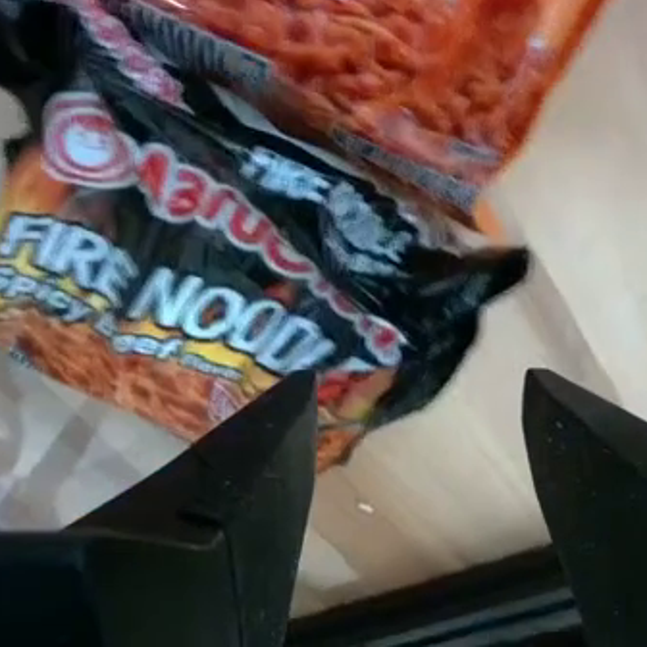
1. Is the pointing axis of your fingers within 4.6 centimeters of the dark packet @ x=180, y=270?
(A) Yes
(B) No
B
